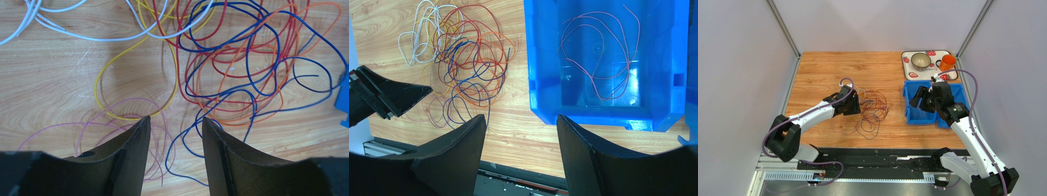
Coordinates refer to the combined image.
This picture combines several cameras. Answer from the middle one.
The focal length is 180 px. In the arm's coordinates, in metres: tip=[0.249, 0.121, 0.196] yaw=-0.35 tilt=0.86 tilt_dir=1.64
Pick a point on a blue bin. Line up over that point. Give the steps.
Blue bin: pixel (541, 61)
Spot straight below the gripper: (566, 96)
Error right in the picture ~ -0.013 m
Error up in the picture ~ 0.055 m
Picture right, in the arm's axes = (cos(yaw), sin(yaw)) = (cos(-0.35), sin(-0.35)) = (0.939, -0.343)
Picture up, in the arm's axes = (-sin(yaw), cos(yaw)) = (0.343, 0.939)
Move = error right * picture right + error up * picture up = -0.013 * (0.939, -0.343) + 0.055 * (0.343, 0.939) = (0.007, 0.056) m
New position = tip + move = (0.249, 0.121) + (0.007, 0.056) = (0.256, 0.177) m
Length of the move = sqrt(0.007**2 + 0.056**2) = 0.056 m
Lined up to begin with (within 0.02 m)? 0.056 >= 0.02, so no
